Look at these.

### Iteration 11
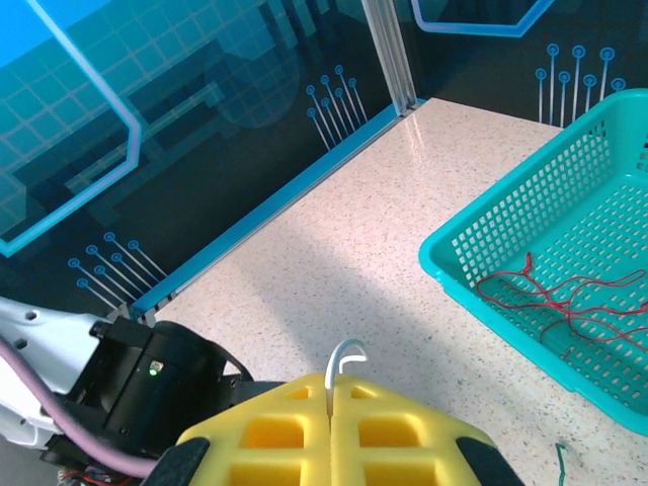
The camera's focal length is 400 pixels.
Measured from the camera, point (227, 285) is 27 in away.

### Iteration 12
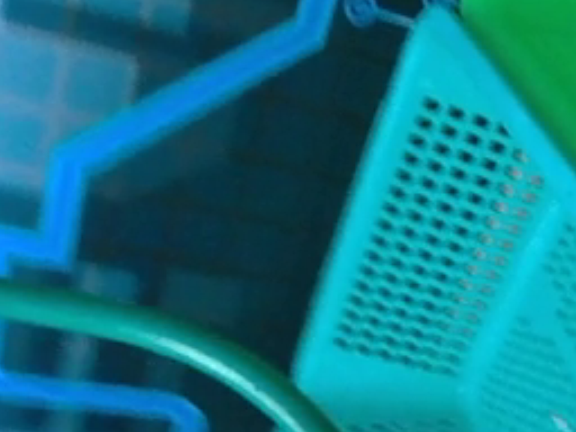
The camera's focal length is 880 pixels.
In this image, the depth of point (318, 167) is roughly 21 in.
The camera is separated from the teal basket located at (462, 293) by 20 in.
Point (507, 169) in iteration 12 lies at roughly 19 in from the camera.
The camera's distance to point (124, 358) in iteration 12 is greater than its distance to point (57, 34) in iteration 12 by 4 in.
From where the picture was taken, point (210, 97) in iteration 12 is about 20 in away.
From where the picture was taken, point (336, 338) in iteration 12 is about 21 in away.
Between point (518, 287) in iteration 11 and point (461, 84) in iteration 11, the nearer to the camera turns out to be point (518, 287) in iteration 11.
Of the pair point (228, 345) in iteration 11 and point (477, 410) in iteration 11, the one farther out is point (228, 345) in iteration 11.
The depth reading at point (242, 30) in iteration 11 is 26 in.
